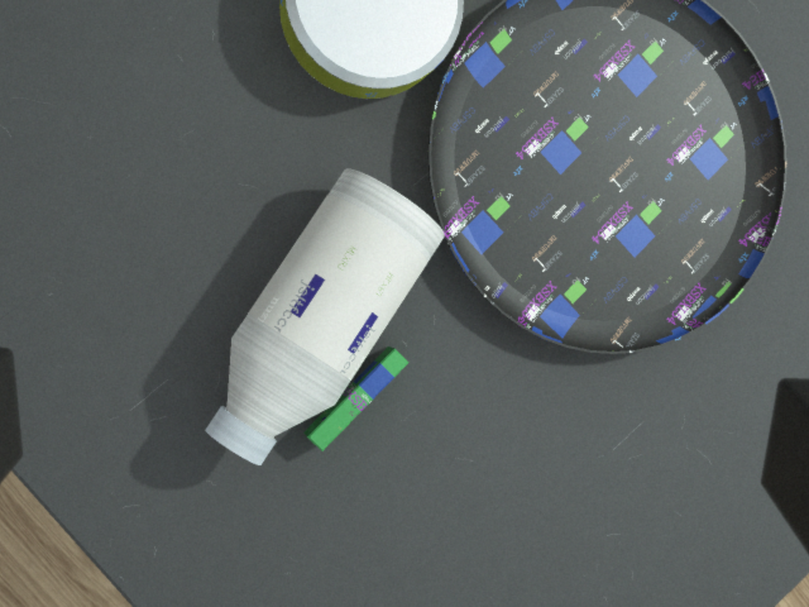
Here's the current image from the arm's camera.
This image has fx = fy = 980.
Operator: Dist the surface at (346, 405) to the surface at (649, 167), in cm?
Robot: 20.4cm
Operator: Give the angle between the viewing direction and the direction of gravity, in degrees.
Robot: 13 degrees
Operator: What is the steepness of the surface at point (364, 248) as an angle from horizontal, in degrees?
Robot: 7 degrees
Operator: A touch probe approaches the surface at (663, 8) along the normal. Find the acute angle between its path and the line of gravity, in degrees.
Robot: 24 degrees
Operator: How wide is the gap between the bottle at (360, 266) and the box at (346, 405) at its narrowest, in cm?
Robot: 0.6cm
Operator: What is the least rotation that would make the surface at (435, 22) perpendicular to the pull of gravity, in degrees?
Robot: 0 degrees
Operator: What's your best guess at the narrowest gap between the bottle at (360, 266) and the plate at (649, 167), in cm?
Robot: 0.6cm
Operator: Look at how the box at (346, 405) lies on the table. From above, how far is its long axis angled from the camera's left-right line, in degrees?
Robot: 45 degrees
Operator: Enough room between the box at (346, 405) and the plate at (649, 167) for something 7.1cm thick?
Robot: no
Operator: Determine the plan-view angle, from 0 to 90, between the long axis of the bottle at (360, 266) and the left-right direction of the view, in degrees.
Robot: 56 degrees
